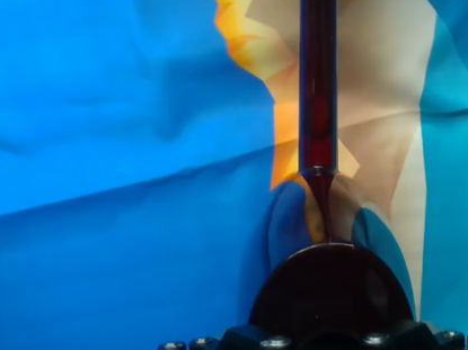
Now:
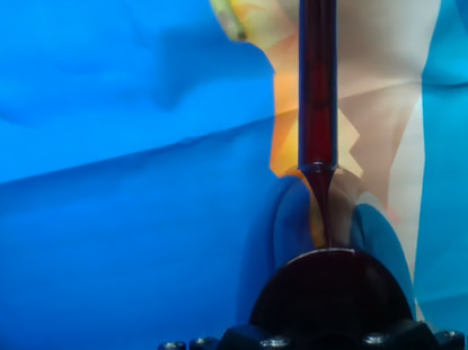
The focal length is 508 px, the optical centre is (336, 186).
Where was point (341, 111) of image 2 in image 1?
[340, 139]
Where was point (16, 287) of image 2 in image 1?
[5, 328]
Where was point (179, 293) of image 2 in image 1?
[174, 335]
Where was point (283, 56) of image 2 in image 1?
[283, 86]
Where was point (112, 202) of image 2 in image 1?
[108, 235]
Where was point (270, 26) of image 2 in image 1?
[270, 56]
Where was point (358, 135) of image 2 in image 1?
[358, 165]
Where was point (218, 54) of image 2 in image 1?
[218, 84]
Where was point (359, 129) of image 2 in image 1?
[359, 160]
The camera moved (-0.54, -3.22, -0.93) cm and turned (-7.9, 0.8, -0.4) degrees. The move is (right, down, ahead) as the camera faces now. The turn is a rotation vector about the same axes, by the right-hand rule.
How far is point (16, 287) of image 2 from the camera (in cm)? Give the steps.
Match in image 1: (5, 328)
Lens distortion: small
With the camera's turn undone = (5, 328) rotated by (7.9, -0.8, 0.4) degrees = (4, 254)
Shift in y = 254 - 287 = -33 px
Pixels from centre = 254 - 186 = 68 px
Depth = (focal length * move down - pixels from centre * move ahead) / shift = (508 * (-3.22) - 68 * (-0.93)) / (-33) = (-1635.76 - (-63.24)) / (-33) = -1572.52 / (-33) = 47.7 cm
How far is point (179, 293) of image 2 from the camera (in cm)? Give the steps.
Match in image 1: (174, 335)
Lens distortion: small
With the camera's turn undone = (174, 335) rotated by (7.9, -0.8, 0.4) degrees = (170, 261)
Shift in y = 261 - 293 = -32 px
Pixels from centre = 261 - 186 = 75 px
Depth = (focal length * move down - pixels from centre * move ahead) / shift = (508 * (-3.22) - 75 * (-0.93)) / (-32) = (-1635.76 - (-69.75)) / (-32) = -1566.01 / (-32) = 48.9 cm
